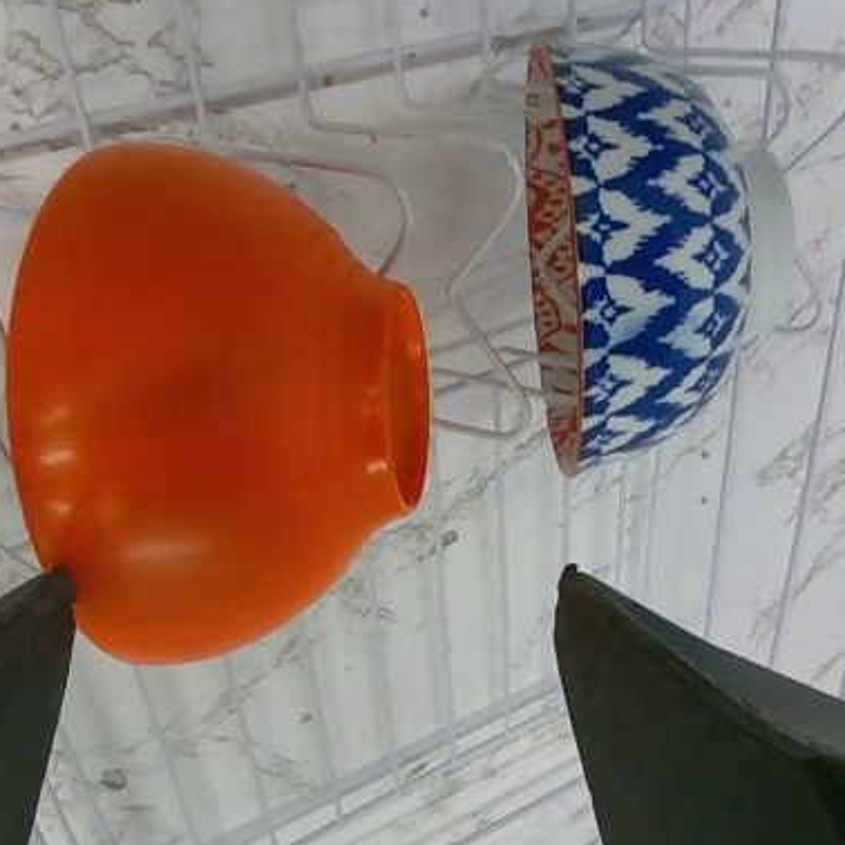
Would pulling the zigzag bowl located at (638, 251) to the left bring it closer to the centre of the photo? yes
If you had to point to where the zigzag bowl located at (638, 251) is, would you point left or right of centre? right
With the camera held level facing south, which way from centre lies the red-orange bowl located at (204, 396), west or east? east
